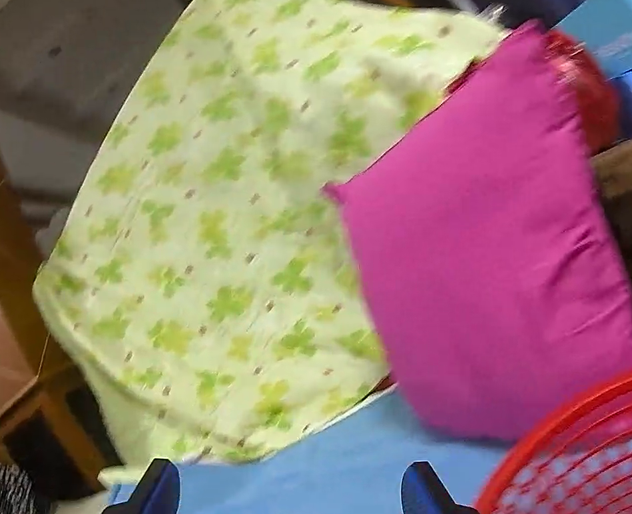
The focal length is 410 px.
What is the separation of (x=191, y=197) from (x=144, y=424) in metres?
0.688

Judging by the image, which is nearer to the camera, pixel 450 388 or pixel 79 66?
pixel 450 388

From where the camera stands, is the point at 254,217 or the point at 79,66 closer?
the point at 254,217

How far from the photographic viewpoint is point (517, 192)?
30.2cm

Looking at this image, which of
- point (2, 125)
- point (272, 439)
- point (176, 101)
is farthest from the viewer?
point (2, 125)

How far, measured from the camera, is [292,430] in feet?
2.799

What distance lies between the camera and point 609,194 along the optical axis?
0.981ft

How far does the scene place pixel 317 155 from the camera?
83.4 cm

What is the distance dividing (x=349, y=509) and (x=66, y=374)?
40.92 inches

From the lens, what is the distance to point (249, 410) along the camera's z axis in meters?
0.911

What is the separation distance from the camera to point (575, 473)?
0.627ft

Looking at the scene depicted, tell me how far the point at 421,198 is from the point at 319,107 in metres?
0.459

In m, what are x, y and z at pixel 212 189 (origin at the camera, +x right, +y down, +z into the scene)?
(-0.286, -0.201, 1.134)

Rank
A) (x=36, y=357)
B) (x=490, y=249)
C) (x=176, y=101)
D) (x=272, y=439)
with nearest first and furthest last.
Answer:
(x=490, y=249)
(x=272, y=439)
(x=36, y=357)
(x=176, y=101)

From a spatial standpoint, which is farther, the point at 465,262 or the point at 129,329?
the point at 129,329

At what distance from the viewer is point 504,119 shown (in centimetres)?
30.0

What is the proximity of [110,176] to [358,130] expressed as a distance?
85.5cm

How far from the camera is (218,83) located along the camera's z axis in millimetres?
1166

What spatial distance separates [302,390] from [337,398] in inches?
3.44

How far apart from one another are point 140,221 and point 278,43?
25.38 inches

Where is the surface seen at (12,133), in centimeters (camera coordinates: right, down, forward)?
(-219.0, -109.5, 237.0)

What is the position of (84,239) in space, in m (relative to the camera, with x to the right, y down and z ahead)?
(-0.736, -0.093, 1.180)

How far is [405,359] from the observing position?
477mm
